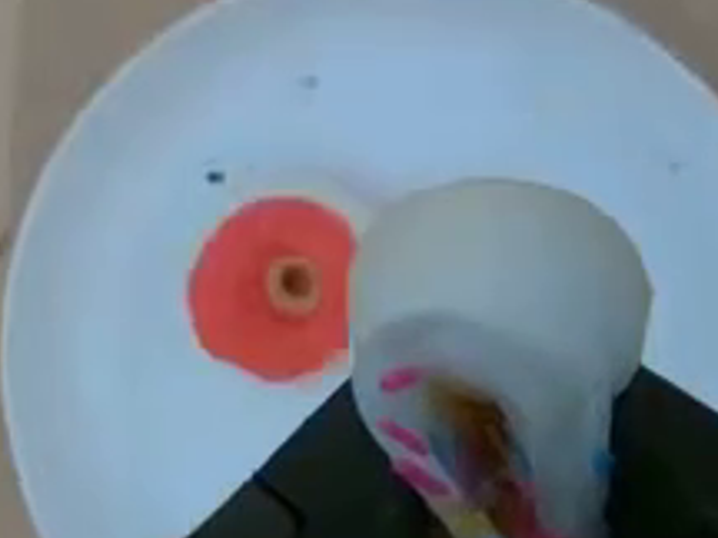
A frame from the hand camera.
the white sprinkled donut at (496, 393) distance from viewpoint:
9.0 centimeters
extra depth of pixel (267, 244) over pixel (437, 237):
15.8 centimeters
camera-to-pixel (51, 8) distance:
27.8 centimeters
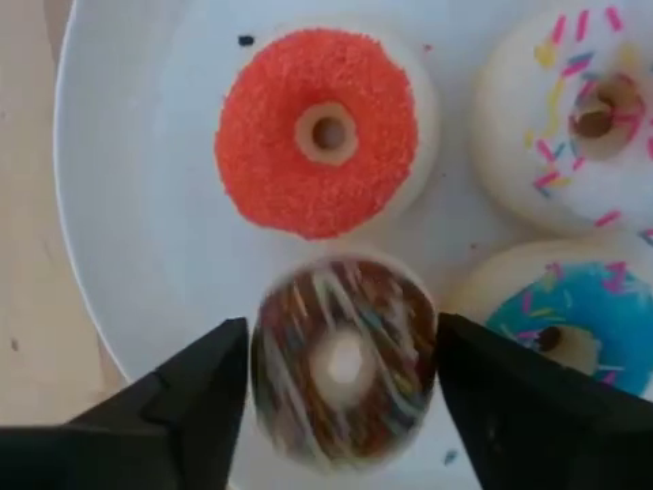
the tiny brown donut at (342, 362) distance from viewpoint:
9.0 centimeters
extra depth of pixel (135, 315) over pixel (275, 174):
2.3 centimeters
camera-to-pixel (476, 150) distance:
10.4 centimeters
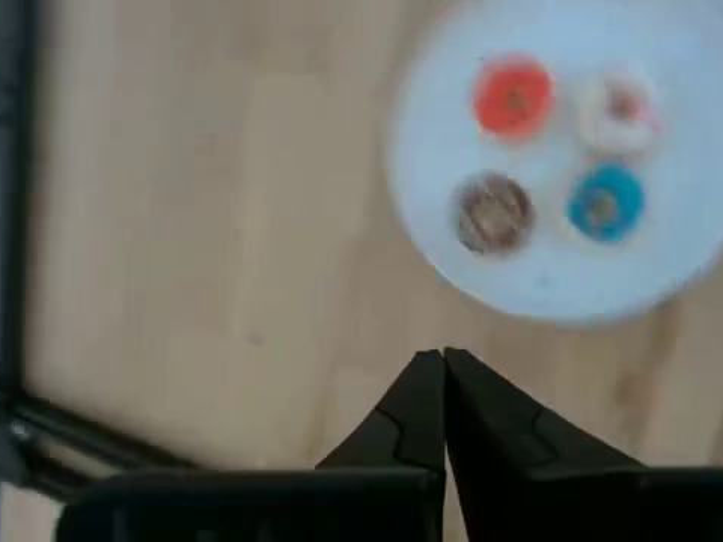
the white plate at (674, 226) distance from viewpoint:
24.6 centimeters
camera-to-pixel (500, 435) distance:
6.6 centimeters
